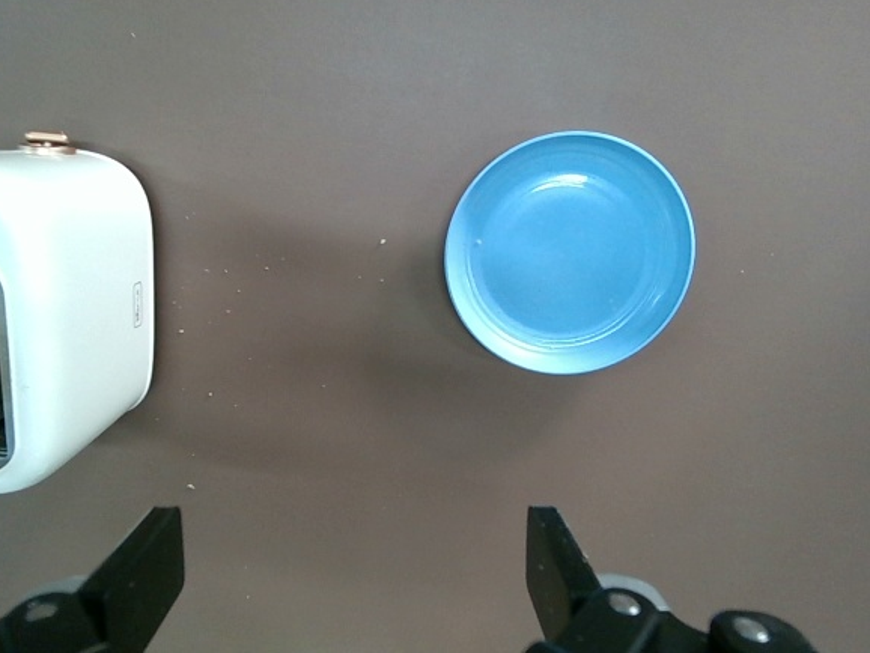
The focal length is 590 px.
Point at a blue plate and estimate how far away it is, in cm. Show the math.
Position in the image: (569, 250)
Endpoints: (480, 343), (660, 163)
Size in the image = √((660 - 480)² + (343 - 163)²) = 255 px
Physical size ≈ 19.8 cm
Depth = focal length · physical size / size in the image = 590 · 19.8 / 255 = 45.8 cm
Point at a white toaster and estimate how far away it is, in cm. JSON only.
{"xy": [35, 315], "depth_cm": 35.6}
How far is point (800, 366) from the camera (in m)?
0.508
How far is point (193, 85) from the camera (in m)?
0.471
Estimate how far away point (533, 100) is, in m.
0.463
